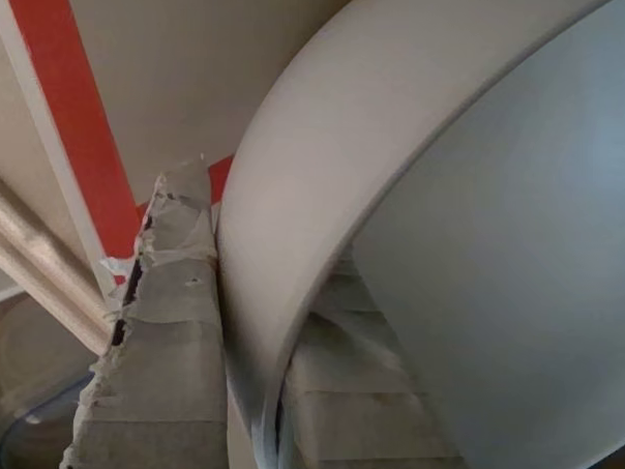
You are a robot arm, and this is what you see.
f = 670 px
Estimate how far the surface at (398, 96) lies from the surface at (558, 451) in the physical scene. (in centimeters) roughly 14.8 cm
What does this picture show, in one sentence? It shows a large, smooth, pale curved surface beside ragged-edged grey-beige banded material, with red strips on the wall behind.
The surface at (99, 166) and the point @ (508, 185): distance in centimeters? roughly 10.8 cm
What's the z-distance of the point @ (508, 185) from the camera in centimeters? roughly 18.7 cm
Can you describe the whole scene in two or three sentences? A big pale curved form with a smooth surface sweeps across the middle and right of the view, with a bluish-grey surface inside its curve. Grey-beige material in bands lies on both sides of its lower end, rough and torn along the left edge. Behind it is a beige wall with bold red strips, and a pale tan rail-like shape and a thin blue line appear at the left.
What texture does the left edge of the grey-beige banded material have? Ragged and frayed
